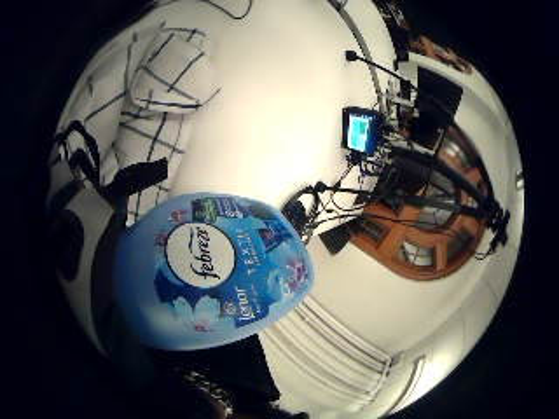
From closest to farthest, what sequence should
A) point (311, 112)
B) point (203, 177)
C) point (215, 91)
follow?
point (215, 91) → point (203, 177) → point (311, 112)

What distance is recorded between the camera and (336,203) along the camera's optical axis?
49.5cm

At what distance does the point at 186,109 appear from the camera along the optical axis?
0.361ft

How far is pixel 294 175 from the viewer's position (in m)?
0.287

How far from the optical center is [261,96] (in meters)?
0.166

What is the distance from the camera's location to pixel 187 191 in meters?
0.167

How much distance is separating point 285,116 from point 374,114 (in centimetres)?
23.2

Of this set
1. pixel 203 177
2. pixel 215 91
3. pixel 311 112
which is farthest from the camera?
pixel 311 112

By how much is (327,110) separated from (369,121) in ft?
0.357

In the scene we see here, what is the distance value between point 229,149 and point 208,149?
0.103 ft

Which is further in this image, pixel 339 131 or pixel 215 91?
pixel 339 131

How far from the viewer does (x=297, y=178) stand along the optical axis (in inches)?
11.62

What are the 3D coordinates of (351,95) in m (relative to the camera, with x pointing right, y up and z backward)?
(0.193, 0.302, -0.277)

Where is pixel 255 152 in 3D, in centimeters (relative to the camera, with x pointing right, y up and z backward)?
(-4.7, 8.3, -21.1)

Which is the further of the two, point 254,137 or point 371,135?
point 371,135

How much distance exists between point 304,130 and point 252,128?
118mm

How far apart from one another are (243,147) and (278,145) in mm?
68

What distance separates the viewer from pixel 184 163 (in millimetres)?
147

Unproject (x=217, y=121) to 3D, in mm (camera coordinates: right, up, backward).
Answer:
(-90, 109, -149)

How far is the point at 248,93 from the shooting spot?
0.152 meters

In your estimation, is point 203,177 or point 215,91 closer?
point 215,91

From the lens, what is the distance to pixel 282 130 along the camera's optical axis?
219mm

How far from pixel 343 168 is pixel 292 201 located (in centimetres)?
20.9
